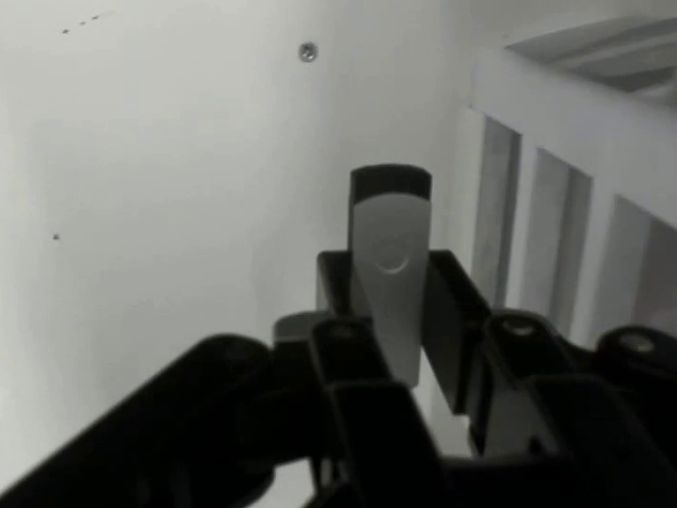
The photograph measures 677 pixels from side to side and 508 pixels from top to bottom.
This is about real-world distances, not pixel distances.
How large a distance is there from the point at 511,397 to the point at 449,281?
0.151ft

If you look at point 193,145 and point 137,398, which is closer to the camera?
point 137,398

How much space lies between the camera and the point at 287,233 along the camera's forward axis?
33.1cm

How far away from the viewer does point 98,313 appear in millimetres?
334

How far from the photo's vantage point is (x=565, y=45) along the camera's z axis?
1.005 ft

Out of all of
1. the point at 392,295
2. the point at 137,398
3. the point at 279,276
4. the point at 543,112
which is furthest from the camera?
the point at 279,276

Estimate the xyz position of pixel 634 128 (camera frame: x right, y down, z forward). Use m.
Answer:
(0.085, -0.036, 0.207)

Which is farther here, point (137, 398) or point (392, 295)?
point (392, 295)

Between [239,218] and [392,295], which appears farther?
[239,218]

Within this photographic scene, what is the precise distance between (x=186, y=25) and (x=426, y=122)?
11.4 cm

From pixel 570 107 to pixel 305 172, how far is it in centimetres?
12.4

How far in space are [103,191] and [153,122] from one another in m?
0.040

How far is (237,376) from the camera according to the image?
11.1cm

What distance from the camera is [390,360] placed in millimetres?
164

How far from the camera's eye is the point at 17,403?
347 millimetres

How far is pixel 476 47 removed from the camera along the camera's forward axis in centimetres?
31.2

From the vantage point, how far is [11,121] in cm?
29.9

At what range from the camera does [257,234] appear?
12.97 inches

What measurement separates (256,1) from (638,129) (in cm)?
16.6

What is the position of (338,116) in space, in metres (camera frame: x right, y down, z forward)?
(0.000, -0.062, 0.315)

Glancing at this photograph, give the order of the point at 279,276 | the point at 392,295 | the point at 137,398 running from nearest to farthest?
1. the point at 137,398
2. the point at 392,295
3. the point at 279,276

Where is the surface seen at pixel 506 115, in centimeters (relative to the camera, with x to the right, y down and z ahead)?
(6.8, -5.6, 28.9)

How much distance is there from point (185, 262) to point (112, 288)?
38 mm
